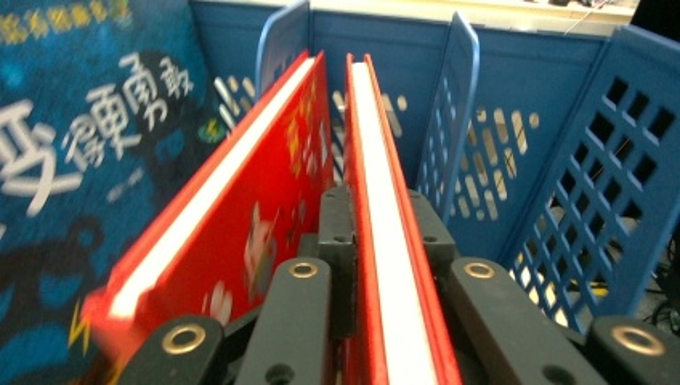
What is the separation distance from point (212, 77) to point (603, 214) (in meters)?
0.237

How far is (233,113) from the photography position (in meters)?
0.246

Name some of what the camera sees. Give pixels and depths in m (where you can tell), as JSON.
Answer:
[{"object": "dark blue book", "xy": [71, 161], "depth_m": 0.134}, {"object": "red book", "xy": [382, 199]}]

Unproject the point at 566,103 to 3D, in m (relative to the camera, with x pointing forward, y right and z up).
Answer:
(0.204, 0.134, 0.052)

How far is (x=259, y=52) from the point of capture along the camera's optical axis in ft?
0.444

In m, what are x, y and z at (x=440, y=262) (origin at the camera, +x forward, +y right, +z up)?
(0.076, 0.022, -0.015)

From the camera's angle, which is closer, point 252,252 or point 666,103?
point 252,252

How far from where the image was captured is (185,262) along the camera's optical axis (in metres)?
0.063

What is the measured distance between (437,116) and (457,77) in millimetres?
42

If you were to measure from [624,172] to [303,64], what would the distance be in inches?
6.42

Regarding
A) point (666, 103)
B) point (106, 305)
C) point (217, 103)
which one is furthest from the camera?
point (217, 103)

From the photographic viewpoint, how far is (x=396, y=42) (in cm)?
19.9

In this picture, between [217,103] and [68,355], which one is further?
[217,103]

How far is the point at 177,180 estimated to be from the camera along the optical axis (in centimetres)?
19.4

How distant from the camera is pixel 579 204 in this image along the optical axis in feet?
0.657

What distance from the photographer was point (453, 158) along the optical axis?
0.141 meters

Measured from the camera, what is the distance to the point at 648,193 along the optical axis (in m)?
0.142

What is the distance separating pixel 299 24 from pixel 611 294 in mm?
196
